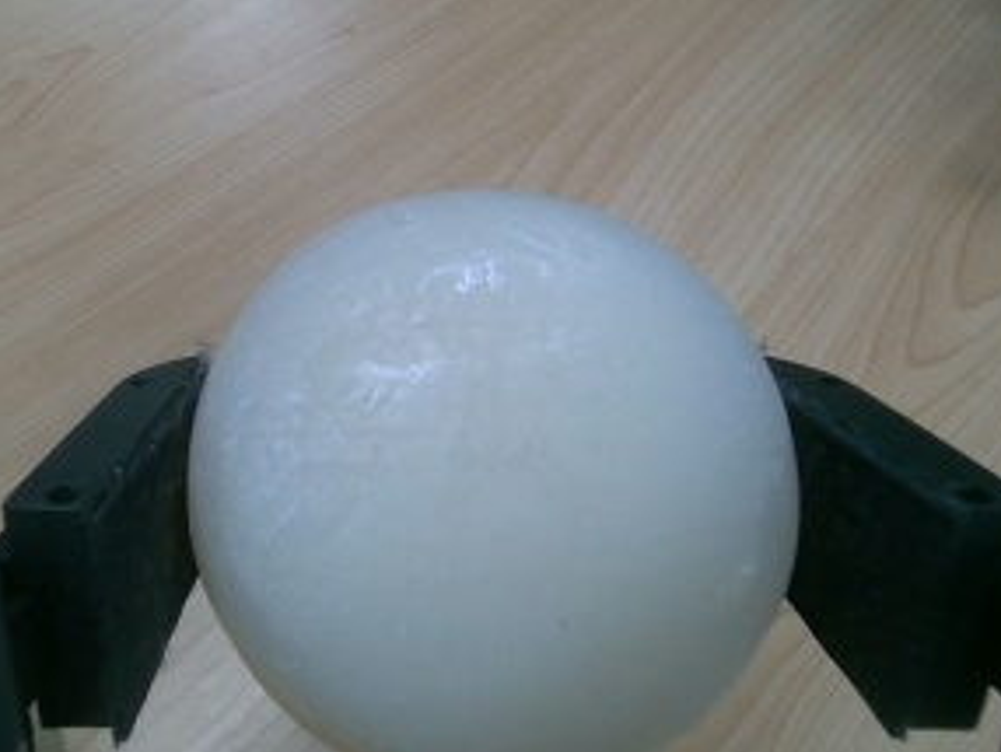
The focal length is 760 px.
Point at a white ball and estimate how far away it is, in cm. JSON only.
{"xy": [498, 494], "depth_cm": 6.7}
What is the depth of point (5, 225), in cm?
23.7
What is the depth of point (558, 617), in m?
0.066
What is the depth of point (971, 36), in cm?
27.3
